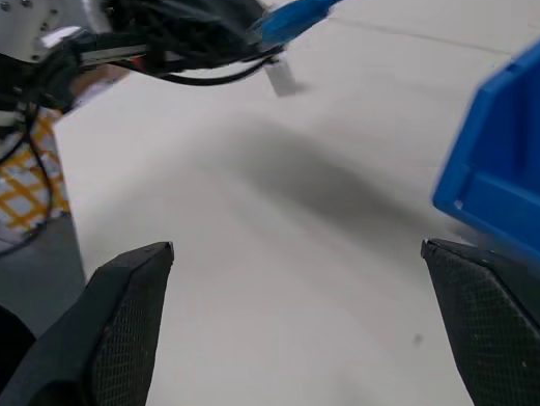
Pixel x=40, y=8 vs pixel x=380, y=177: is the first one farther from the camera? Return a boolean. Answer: false
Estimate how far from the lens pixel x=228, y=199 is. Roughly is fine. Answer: 339 mm
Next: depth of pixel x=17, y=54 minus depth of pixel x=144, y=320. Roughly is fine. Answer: 172 mm
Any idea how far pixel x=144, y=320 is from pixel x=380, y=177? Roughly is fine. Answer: 241 mm
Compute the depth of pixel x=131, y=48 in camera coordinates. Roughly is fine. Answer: 217 mm
